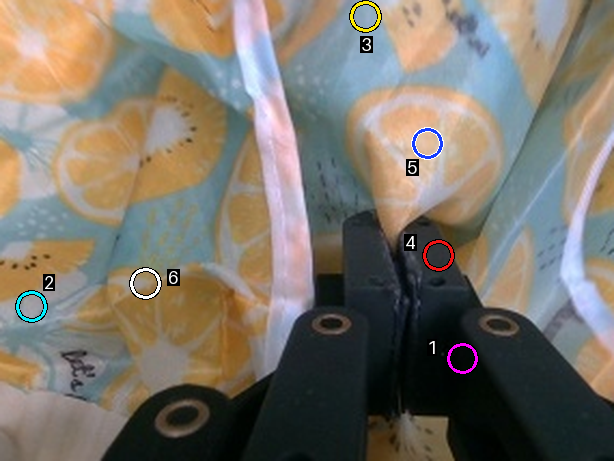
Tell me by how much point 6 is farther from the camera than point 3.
About 3.3 cm
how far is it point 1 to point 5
About 5.8 cm
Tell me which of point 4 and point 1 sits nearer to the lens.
Point 1
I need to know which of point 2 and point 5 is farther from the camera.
Point 2
